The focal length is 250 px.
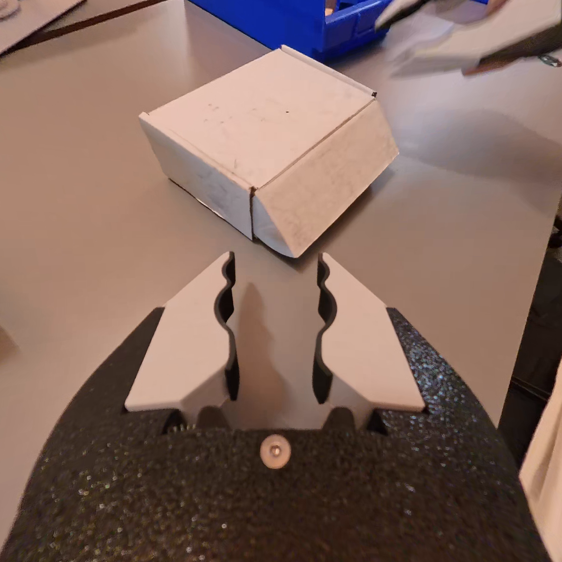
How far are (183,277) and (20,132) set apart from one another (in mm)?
226

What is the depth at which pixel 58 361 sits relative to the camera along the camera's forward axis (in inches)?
5.83

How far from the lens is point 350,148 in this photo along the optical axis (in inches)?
7.59

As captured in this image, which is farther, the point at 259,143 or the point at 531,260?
the point at 531,260

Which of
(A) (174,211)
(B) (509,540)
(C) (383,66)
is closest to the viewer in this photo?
(B) (509,540)

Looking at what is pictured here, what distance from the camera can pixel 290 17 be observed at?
287 mm

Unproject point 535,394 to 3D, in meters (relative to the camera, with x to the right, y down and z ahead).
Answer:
(0.217, 0.097, 0.215)

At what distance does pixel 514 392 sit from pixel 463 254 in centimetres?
13.1

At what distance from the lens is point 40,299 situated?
0.16 meters

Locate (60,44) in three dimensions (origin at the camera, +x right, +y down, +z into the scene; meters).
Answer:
(-0.269, -0.288, 0.299)

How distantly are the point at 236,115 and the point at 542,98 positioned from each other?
1.408 ft

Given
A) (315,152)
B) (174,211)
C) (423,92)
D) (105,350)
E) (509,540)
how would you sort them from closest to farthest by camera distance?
(509,540), (105,350), (315,152), (174,211), (423,92)

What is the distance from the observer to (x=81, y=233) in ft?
0.62

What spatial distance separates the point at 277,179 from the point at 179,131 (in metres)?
0.08

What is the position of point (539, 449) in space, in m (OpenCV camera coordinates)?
(0.196, 0.128, 0.191)

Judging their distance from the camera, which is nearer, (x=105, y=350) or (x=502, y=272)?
(x=105, y=350)

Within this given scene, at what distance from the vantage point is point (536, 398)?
0.21 meters

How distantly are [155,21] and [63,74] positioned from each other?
16.4cm

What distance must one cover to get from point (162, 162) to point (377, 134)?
0.18 metres

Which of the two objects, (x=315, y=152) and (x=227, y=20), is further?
(x=227, y=20)

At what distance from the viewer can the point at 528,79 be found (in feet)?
1.17

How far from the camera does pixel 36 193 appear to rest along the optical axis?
0.20m

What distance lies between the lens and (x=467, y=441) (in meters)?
0.06
